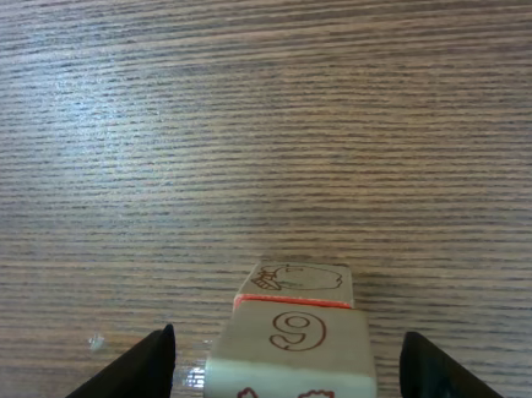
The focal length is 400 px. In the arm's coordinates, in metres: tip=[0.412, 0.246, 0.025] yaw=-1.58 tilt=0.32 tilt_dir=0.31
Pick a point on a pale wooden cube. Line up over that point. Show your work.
Pale wooden cube: at (288, 364)
Spot straight below the gripper: (286, 350)
Gap right in the picture: about 0.003 m
Gap up in the picture: about 0.010 m (measured in the arm's xy plane; from this camera angle, the point appears below the landing spot)
Picture right, in the arm's axes = (cos(yaw), sin(yaw)) = (cos(-1.58), sin(-1.58)) = (-0.009, -1.000)
Picture up, in the arm's axes = (-sin(yaw), cos(yaw)) = (1.000, -0.009)
Move = gap right * picture right + gap up * picture up = 0.003 * (-0.009, -1.000) + 0.010 * (1.000, -0.009) = (0.010, -0.003) m
Goal = tip + move = (0.412, 0.246) + (0.010, -0.003) = (0.422, 0.243) m
Length of the move = sqrt(0.010^2 + (-0.003)^2) = 0.010 m
Lined up to begin with (within 0.02 m)? 0.010 < 0.02, so yes
